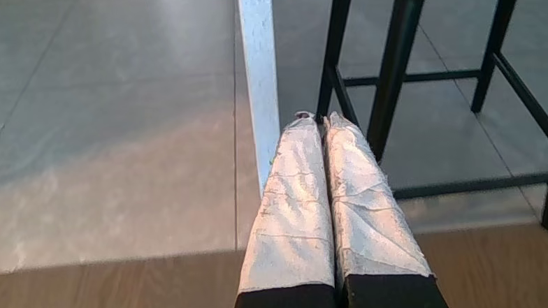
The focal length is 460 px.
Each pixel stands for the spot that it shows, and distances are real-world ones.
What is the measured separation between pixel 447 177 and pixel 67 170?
87.5cm

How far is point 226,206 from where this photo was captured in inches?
38.22

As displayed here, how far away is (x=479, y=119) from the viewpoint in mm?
1132

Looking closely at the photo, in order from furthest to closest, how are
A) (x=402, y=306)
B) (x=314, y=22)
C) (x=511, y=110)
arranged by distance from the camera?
1. (x=314, y=22)
2. (x=511, y=110)
3. (x=402, y=306)

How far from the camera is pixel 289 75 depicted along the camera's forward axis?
1.32 metres

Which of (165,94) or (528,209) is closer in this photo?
(528,209)

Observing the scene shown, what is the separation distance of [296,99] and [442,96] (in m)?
0.39

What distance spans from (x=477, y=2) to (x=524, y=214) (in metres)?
0.94

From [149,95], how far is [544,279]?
1031 millimetres

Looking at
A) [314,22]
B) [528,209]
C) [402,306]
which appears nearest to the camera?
[402,306]

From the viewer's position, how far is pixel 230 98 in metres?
1.24

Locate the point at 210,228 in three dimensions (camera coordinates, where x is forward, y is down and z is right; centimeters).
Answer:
(93.4, 15.1, -13.1)

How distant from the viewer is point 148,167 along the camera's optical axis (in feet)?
3.49

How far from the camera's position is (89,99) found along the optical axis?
126.9 centimetres

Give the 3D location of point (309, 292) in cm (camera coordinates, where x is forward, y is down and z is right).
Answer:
(7.7, 2.4, 0.6)

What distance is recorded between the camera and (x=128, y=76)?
1340 millimetres

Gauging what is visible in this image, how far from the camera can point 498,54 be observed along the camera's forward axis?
99.8 cm

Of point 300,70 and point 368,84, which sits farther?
point 300,70

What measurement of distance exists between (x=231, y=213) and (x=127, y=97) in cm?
52.5

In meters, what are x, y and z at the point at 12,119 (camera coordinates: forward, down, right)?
(1.217, -0.094, -0.699)

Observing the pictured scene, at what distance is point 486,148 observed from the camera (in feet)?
3.48

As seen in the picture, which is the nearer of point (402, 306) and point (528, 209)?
point (402, 306)

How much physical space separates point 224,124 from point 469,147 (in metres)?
0.60
